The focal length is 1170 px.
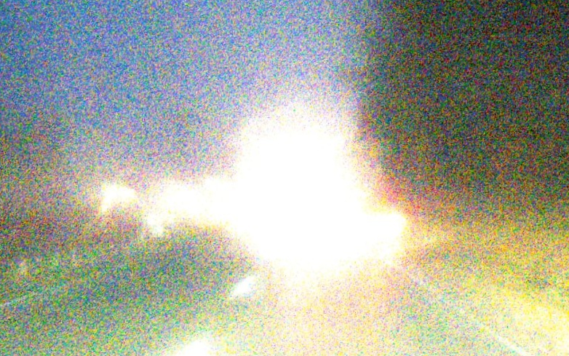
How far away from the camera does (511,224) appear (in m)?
32.8

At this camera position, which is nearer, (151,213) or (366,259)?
(366,259)

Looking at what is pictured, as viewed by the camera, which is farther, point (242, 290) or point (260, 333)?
point (242, 290)

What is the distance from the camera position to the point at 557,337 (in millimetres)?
12994

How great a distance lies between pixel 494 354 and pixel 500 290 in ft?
17.3

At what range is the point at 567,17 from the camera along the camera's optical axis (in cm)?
3063

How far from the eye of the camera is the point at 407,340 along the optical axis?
43.4 ft

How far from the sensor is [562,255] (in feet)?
74.0

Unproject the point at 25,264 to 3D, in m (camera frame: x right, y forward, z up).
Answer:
(-5.32, 24.45, -1.70)

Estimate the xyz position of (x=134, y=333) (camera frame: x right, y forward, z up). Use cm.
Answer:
(-177, 1397, -175)

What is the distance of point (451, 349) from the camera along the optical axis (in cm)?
1251

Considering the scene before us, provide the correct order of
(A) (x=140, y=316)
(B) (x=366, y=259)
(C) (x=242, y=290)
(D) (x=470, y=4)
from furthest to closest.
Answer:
(D) (x=470, y=4), (B) (x=366, y=259), (C) (x=242, y=290), (A) (x=140, y=316)

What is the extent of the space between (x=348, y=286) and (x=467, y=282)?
909 cm

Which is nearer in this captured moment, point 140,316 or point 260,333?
point 260,333

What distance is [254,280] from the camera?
2339 cm

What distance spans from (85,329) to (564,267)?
943 cm

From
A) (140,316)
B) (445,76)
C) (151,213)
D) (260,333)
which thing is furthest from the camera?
(445,76)

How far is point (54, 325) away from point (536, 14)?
19.3 metres

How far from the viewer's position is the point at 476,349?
491 inches

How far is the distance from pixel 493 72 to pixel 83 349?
34648mm

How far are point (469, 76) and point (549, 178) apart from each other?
7994 mm

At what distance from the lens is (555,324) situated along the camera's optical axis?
13.3 meters

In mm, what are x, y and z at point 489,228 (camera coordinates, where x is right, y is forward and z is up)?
(5852, 33350, -1368)
